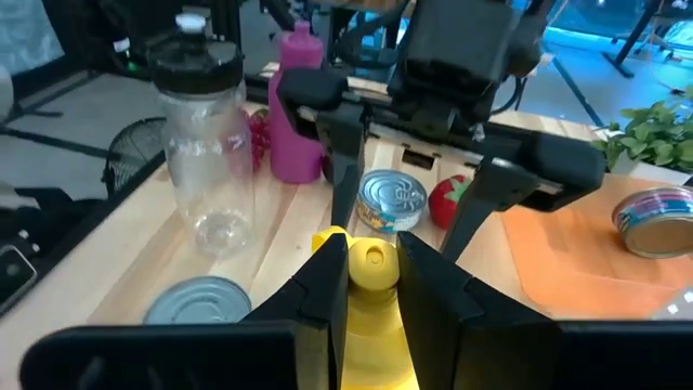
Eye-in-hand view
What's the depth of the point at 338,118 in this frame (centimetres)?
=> Estimated at 20.3 centimetres.
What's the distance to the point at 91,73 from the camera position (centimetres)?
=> Approximately 250.2 centimetres.
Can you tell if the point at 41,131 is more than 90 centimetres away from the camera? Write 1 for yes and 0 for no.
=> 1
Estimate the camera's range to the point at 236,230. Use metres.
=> Close to 0.362 metres.
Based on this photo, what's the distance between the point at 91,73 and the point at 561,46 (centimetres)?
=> approx 485.2 centimetres
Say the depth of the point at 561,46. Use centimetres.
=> About 422.2 centimetres from the camera.
